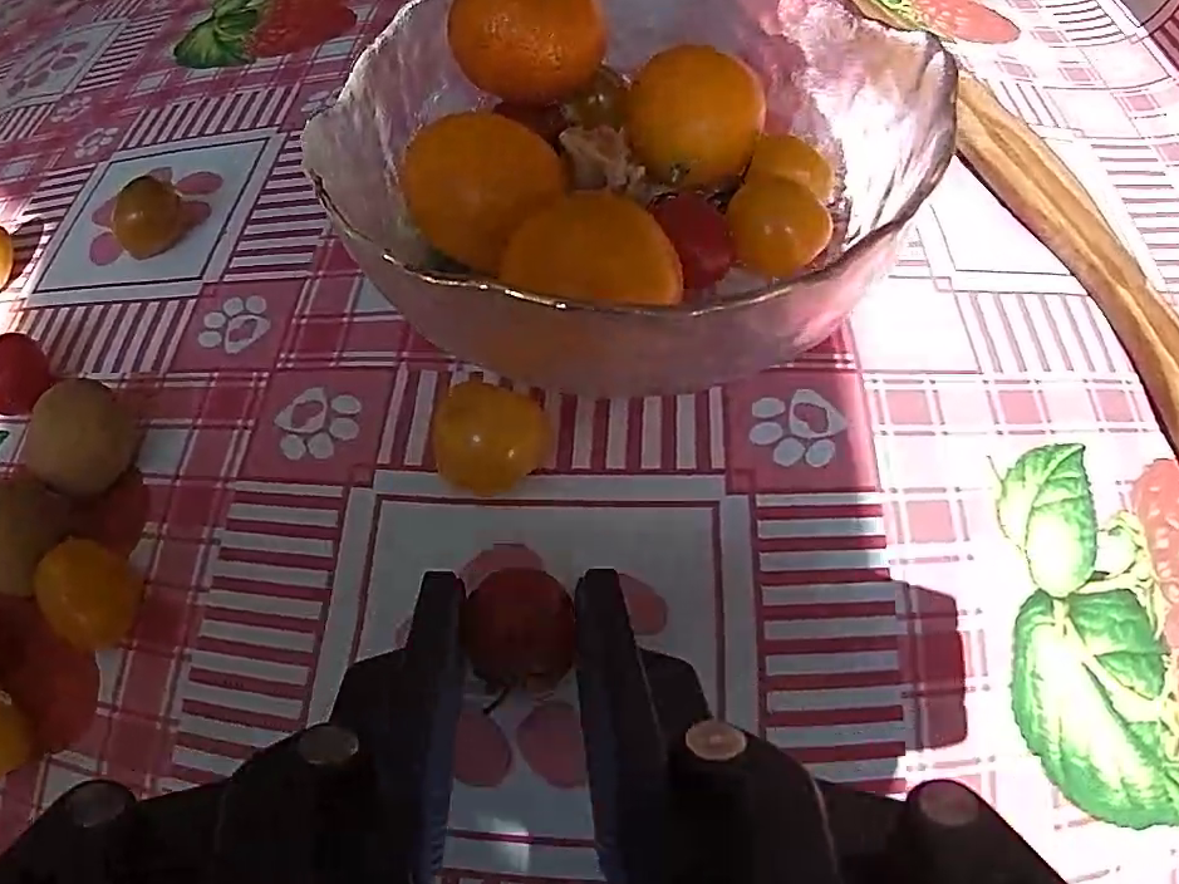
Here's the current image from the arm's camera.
> Suppose wrapping paper unrolled sideways across the frame reached the red tomato @ (14,369) first and the yellow fruit @ (593,245) second. Which edge, left or right, did it start at?
1) left
2) right
1)
> Turn this picture upside down. Is the yellow cherry tomato @ (487,432) then on the left or right of the red tomato @ (14,369)?
1) right
2) left
2)
> If arms enter from the left and right edges of the photo and the nearer arm always does the grasp, should the right arm take the bowl @ (850,87)?
1) yes
2) no
1)
